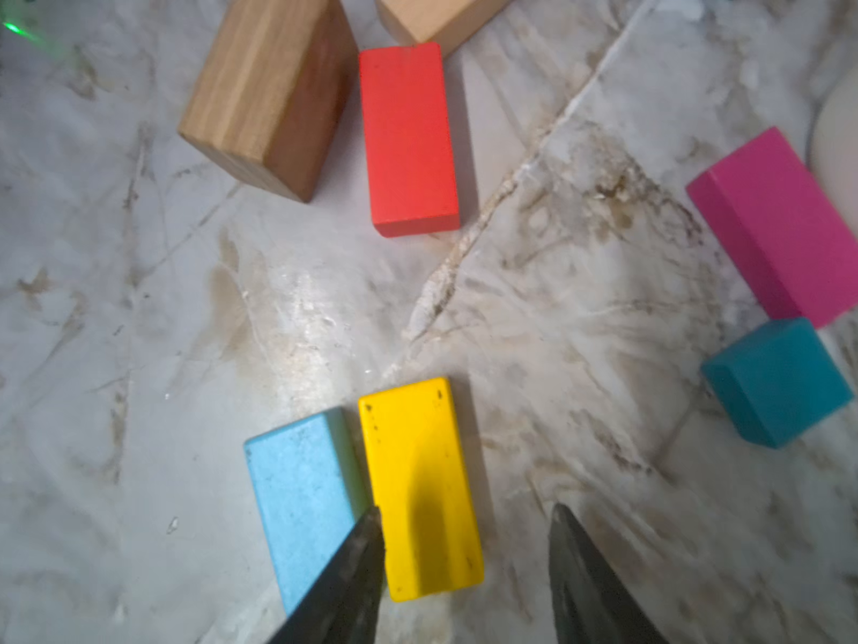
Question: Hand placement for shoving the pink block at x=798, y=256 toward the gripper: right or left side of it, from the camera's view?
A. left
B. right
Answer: B. right

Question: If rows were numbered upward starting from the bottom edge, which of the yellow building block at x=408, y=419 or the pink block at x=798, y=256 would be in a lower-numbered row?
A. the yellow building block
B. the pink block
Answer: A. the yellow building block

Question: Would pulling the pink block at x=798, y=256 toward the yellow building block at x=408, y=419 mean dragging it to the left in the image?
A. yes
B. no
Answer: A. yes

